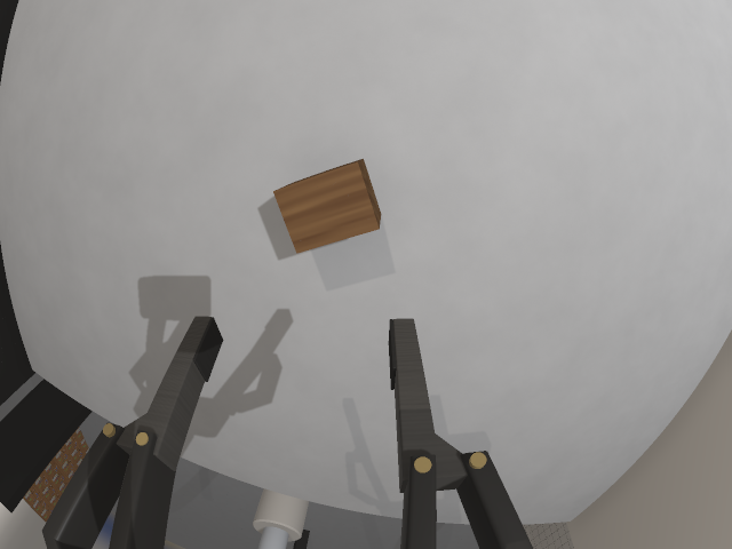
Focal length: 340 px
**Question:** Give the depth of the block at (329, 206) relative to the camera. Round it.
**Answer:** About 21 centimetres

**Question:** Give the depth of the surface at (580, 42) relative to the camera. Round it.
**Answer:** About 19 centimetres

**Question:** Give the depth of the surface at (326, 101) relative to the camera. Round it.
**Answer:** About 23 centimetres

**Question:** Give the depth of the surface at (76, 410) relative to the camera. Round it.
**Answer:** About 121 centimetres

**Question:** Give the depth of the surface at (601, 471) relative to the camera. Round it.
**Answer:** About 38 centimetres

